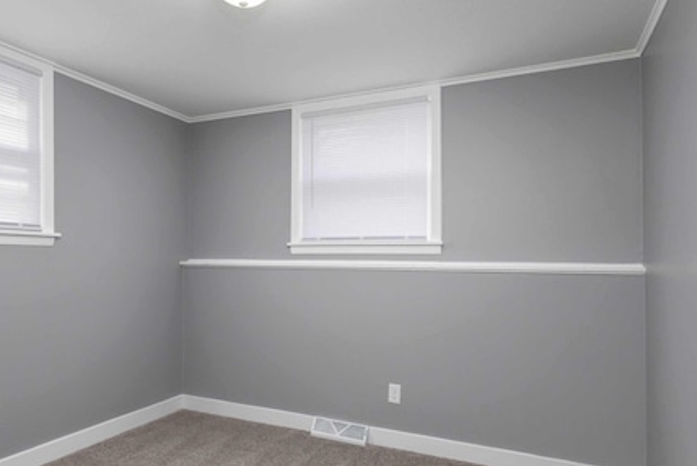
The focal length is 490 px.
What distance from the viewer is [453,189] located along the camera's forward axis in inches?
127

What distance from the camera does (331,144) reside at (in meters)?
3.58

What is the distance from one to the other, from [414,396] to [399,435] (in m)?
0.28

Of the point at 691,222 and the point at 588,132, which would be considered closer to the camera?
the point at 691,222

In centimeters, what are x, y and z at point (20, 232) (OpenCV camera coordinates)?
(-184, -1, 255)

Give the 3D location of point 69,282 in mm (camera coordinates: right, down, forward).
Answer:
(-1744, 309, 2857)

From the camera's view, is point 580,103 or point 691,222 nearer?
point 691,222

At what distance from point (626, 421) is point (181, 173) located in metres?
3.39

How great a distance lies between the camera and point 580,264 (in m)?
2.88

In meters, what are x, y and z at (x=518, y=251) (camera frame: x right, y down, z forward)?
(0.99, 0.12, 3.04)

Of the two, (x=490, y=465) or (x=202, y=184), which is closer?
(x=490, y=465)

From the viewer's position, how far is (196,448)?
2968mm

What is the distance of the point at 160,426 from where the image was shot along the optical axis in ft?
11.0

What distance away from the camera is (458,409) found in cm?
306

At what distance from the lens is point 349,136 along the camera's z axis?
3539 mm

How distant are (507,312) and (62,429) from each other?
2.79 m

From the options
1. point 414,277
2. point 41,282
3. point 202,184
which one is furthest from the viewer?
point 202,184

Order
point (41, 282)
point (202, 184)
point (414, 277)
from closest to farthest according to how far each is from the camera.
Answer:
1. point (41, 282)
2. point (414, 277)
3. point (202, 184)

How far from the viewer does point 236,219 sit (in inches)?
149

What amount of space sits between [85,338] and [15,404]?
1.85 feet

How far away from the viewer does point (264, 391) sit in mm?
3561

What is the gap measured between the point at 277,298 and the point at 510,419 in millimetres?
1722

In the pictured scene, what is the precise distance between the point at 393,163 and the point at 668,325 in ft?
5.87
